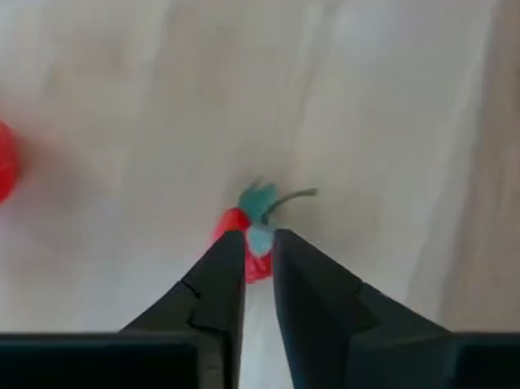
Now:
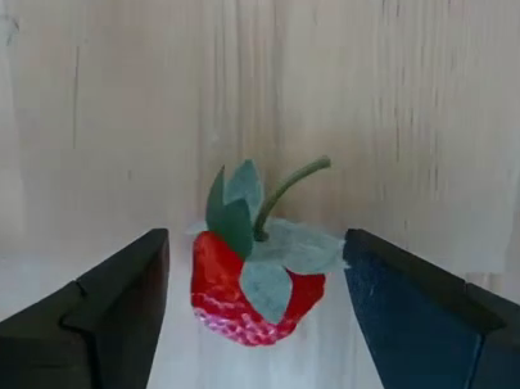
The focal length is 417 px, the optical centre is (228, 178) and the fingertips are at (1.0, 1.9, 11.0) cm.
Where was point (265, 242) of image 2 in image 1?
[266, 224]
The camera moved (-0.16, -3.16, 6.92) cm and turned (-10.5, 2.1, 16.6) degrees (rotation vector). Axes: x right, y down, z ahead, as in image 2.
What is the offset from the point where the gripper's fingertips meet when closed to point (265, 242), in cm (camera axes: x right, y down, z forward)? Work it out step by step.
Match in image 1: (266, 224)
Lens distortion: small
Corrected for the turn = (266, 224) rotated by (10.5, -2.1, -16.6) degrees = (251, 138)
Shift in y = 138 − 242 = -104 px
Pixels from centre = 138 − 178 = -40 px
Depth = (focal length × move down − pixels from centre × move ahead) ÷ shift = (417 × (-3.16) − (-40) × 6.92) ÷ (-104) = (-1317.72 − (-276.8)) ÷ (-104) = -1040.92 ÷ (-104) = 10.0 cm
Right of the camera = (x − centre x) × depth ÷ focal length = (265 − 228) × 10.0 ÷ 417 = 0.9 cm
Down from the camera = (y − centre y) × depth ÷ focal length = (242 − 178) × 10.0 ÷ 417 = 1.5 cm
From the fingertips = (right, down, depth) − fingertips = (0.9, 1.5, 10.0) − (1.0, 1.9, 11.0) = (-0.1, -0.4, -1.0) cm
Is that point where the fingertips would close? yes
